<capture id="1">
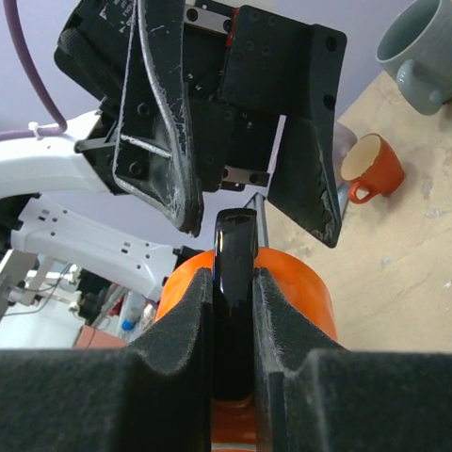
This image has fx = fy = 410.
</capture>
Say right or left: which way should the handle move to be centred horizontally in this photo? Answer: left
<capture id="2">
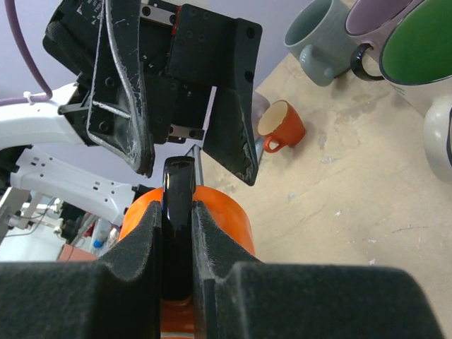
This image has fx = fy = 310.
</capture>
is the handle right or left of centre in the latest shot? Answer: right
